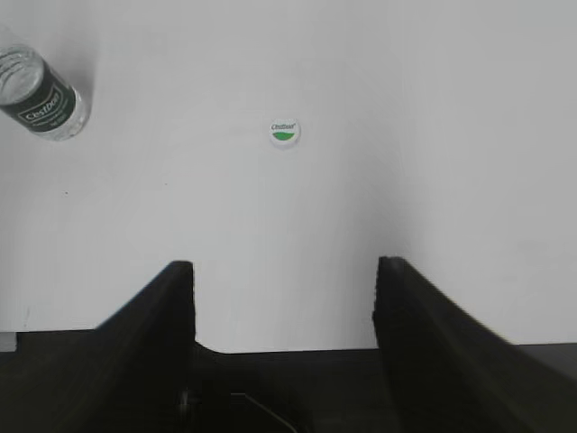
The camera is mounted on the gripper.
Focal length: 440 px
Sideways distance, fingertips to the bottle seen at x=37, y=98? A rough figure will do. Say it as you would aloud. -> Left: two hundred twenty-one millimetres.
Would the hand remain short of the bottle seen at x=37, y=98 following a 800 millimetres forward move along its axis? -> No.
